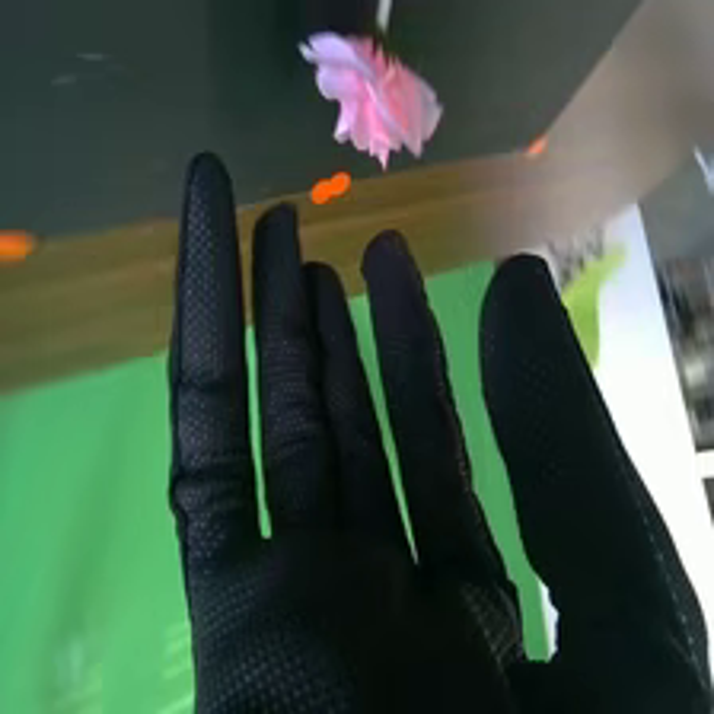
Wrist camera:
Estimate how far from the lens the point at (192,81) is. about 13.5 centimetres
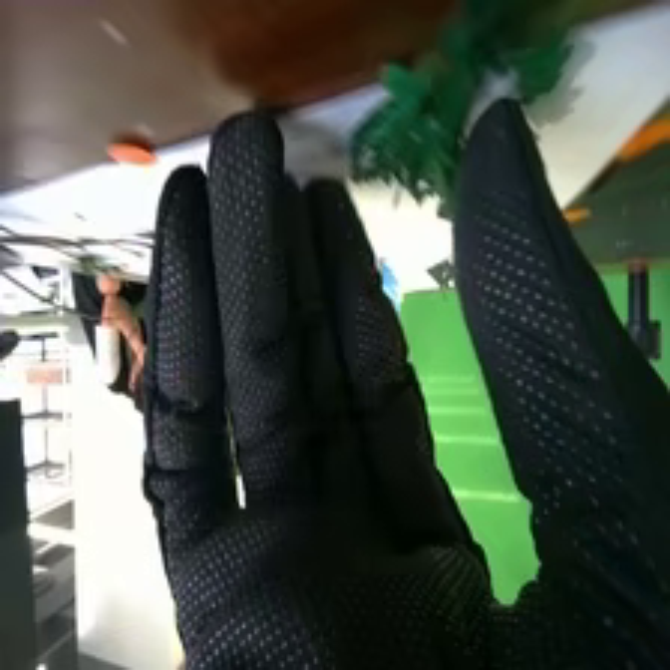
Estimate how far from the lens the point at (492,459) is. about 128.7 centimetres
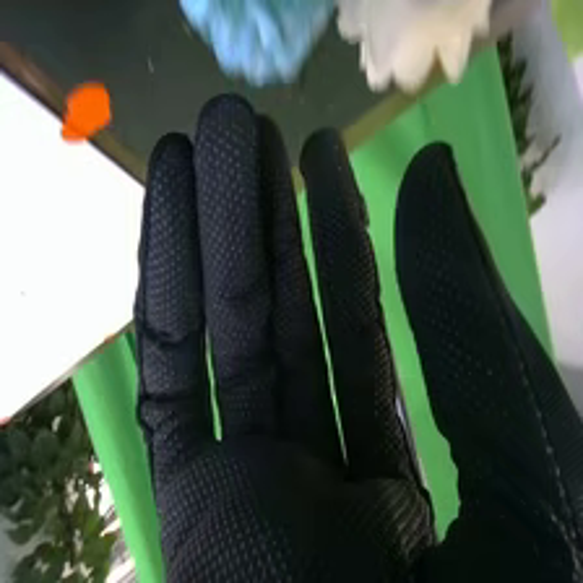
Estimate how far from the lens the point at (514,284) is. about 129.5 centimetres
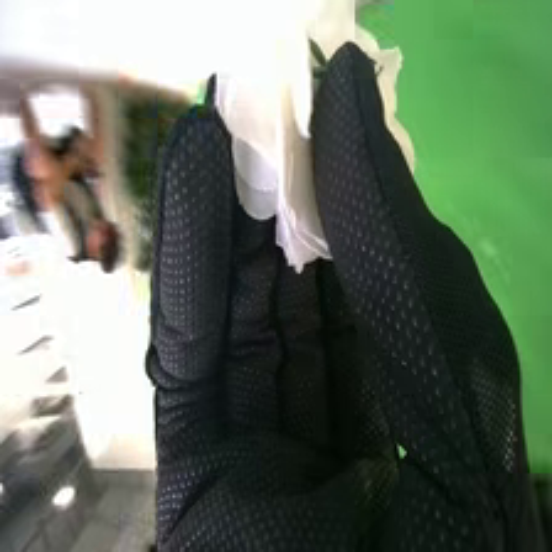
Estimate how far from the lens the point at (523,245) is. about 96.8 centimetres
